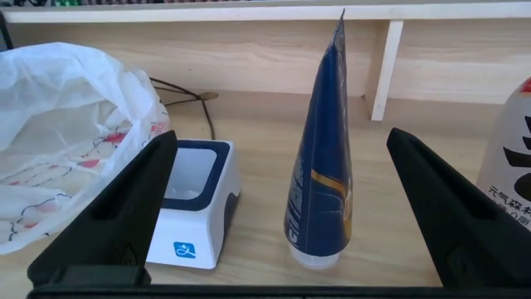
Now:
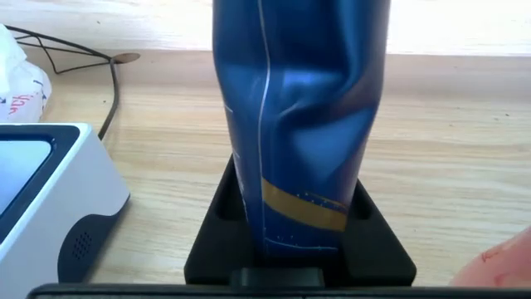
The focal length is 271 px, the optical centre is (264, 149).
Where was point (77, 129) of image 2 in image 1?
[227, 144]
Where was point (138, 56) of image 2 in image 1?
[217, 94]
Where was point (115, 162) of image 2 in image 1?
hidden
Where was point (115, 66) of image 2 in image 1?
[205, 103]
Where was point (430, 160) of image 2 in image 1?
hidden
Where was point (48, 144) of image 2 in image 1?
[214, 152]
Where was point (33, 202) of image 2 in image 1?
[220, 179]
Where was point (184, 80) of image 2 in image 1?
[256, 114]
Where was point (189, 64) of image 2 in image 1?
[257, 102]
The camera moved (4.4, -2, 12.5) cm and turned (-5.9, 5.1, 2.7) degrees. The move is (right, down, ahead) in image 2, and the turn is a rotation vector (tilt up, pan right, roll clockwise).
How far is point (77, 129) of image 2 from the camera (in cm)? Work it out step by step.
Same point in image 1: (227, 144)
Lens distortion: small
Corrected for the turn = (227, 144) rotated by (5.9, -5.1, -2.7) degrees = (201, 118)
Disparity in x = 201 − 77 = 124 px
Pixels from centre = 201 − 264 = -63 px
Depth = (focal length × move right − pixels from centre × move ahead) / disparity = (271 × 4.4 − (-63) × 12.5) / 124 = (1192.4 − (-787.5)) / 124 = 1979.9 / 124 = 16.0 cm
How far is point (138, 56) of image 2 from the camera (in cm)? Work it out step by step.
Same point in image 1: (217, 94)
Lens distortion: small
Corrected for the turn = (217, 94) rotated by (5.9, -5.1, -2.7) degrees = (187, 66)
Disparity in x = 187 − 138 = 49 px
Pixels from centre = 187 − 264 = -77 px
Depth = (focal length × move right − pixels from centre × move ahead) / disparity = (271 × 4.4 − (-77) × 12.5) / 49 = (1192.4 − (-962.5)) / 49 = 2154.9 / 49 = 44.0 cm
